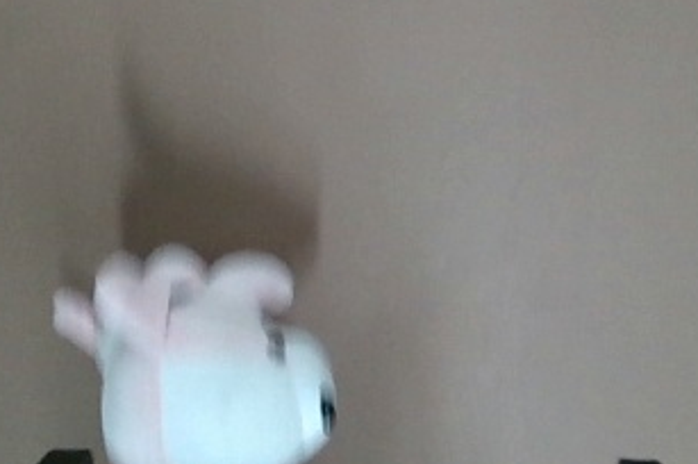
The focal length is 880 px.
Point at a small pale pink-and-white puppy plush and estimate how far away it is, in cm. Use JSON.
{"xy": [214, 392], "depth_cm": 41.3}
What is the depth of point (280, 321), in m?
0.55
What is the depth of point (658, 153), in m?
0.52
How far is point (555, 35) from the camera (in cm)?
50.0
